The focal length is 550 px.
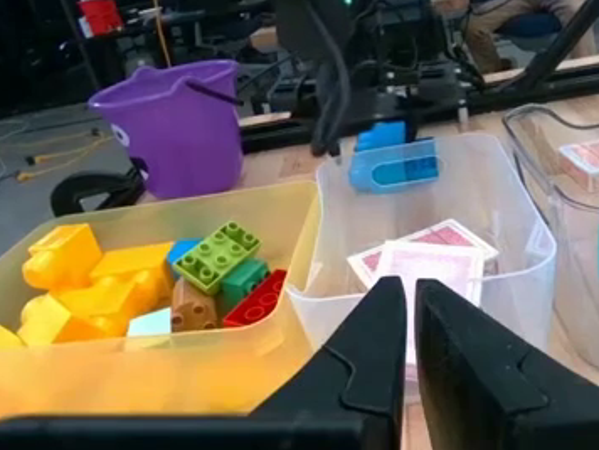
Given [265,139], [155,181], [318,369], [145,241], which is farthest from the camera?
[265,139]

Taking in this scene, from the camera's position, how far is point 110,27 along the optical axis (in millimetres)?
4279

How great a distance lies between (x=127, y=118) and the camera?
0.600 meters

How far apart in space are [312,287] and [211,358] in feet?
0.229

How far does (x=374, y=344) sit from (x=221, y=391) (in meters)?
0.264

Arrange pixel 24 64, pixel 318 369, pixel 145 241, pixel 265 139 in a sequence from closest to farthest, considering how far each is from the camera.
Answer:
1. pixel 318 369
2. pixel 145 241
3. pixel 265 139
4. pixel 24 64

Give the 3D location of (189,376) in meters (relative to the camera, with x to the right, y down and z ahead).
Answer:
(-0.061, 0.085, 0.318)

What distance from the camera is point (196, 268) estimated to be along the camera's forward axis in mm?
401

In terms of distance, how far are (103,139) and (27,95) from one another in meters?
1.113

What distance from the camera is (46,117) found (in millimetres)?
5117

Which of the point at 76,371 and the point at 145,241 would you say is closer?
the point at 76,371

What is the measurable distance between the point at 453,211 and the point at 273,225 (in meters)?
0.156

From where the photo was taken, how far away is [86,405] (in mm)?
344

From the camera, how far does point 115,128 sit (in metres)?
0.621

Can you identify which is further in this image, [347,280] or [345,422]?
[347,280]

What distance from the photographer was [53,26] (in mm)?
4749

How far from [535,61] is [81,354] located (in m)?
0.623

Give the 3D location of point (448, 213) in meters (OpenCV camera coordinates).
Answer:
(0.130, -0.010, 0.466)

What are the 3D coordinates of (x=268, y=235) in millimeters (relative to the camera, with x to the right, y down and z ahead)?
(-25, 8, 475)

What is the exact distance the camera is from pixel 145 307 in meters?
0.434

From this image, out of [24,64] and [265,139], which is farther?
[24,64]

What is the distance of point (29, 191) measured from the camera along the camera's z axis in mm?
3948

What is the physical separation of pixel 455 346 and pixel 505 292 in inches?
7.49
